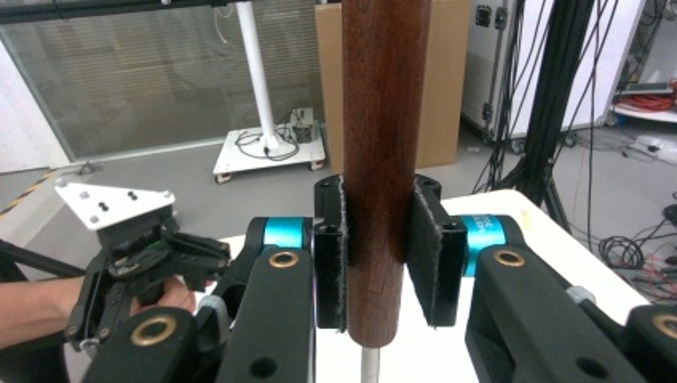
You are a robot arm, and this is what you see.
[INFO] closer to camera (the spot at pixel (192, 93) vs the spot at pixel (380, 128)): the spot at pixel (380, 128)
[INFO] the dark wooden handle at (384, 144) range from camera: 8cm
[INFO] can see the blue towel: false
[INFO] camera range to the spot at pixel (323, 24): 172cm
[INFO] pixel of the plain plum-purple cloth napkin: no plain plum-purple cloth napkin visible
